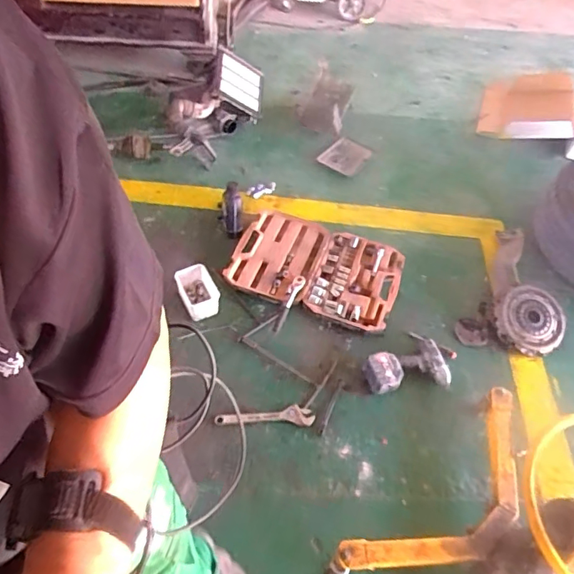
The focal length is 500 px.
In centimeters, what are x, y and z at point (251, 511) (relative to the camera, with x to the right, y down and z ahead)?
(-9.6, 60.1, 133.3)

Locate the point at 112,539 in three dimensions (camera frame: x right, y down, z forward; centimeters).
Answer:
(-10.8, 15.6, 30.8)

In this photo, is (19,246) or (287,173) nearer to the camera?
(19,246)

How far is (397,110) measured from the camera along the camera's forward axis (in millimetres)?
2334

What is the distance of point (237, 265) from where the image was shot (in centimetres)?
171.9

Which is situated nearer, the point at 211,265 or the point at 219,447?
the point at 219,447

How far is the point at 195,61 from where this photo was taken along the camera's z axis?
2254 mm

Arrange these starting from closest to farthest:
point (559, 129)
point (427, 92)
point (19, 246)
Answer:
point (19, 246)
point (559, 129)
point (427, 92)

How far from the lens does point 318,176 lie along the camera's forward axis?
6.788ft

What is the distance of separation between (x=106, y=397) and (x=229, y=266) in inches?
54.92

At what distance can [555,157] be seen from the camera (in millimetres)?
2165

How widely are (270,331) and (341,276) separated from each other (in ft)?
1.014

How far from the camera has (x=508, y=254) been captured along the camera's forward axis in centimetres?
184.8

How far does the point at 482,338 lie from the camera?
5.430ft

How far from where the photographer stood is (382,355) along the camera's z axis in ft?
4.975

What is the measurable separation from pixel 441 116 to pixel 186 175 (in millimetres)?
1230

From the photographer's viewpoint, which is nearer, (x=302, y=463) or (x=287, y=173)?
(x=302, y=463)

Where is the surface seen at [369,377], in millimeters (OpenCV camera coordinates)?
(252, 279, 1526)

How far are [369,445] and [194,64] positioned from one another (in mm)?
1805

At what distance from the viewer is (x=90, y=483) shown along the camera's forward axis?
0.318 meters

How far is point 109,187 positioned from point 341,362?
1.420 m

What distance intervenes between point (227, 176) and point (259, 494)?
4.036ft

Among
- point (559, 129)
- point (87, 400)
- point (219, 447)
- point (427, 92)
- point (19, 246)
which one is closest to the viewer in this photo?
point (19, 246)
